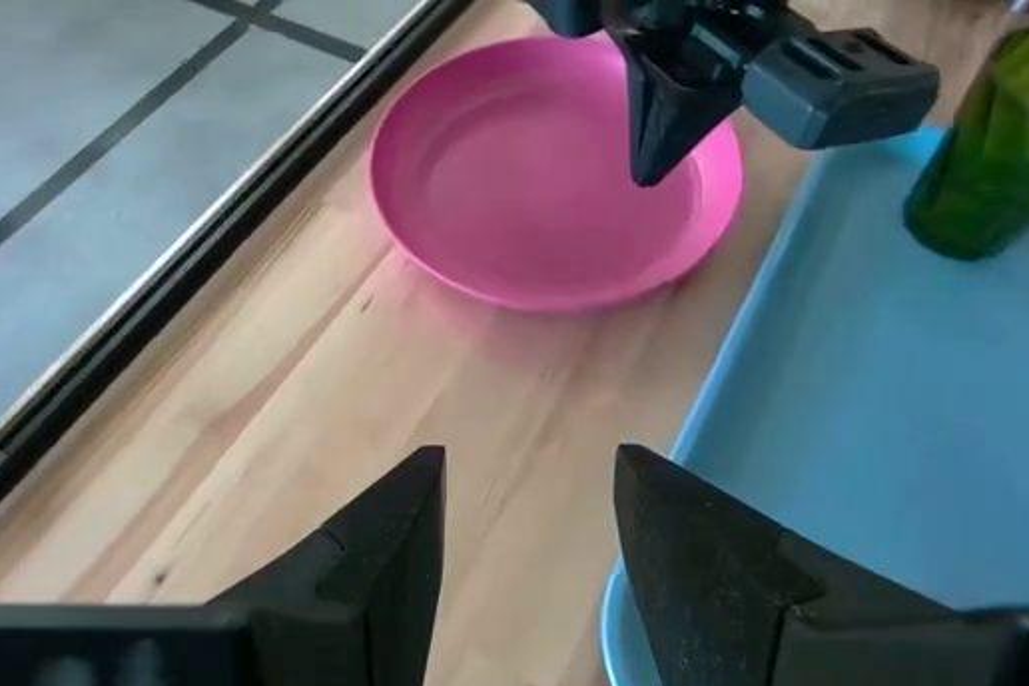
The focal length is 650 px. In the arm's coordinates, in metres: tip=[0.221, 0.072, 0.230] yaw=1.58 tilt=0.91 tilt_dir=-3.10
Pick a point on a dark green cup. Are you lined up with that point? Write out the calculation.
Dark green cup: pixel (1026, 148)
Going straight down, the gripper lands at: (528, 665)
Offset right in the picture ≈ 0.276 m
Offset up in the picture ≈ 0.236 m
Picture right, in the arm's axes = (cos(yaw), sin(yaw)) = (cos(1.58), sin(1.58)) = (-0.009, 1.000)
Picture up, in the arm's axes = (-sin(yaw), cos(yaw)) = (-1.000, -0.009)
Move = offset right · picture right + offset up · picture up = 0.276 · (-0.009, 1.000) + 0.236 · (-1.000, -0.009) = (-0.238, 0.274) m
Goal = tip + move = (0.221, 0.072) + (-0.238, 0.274) = (-0.017, 0.346) m
Distance to move = √((-0.238)² + 0.274²) = 0.363 m
Lined up (within 0.02 m)? 0.363 ≥ 0.02, so no
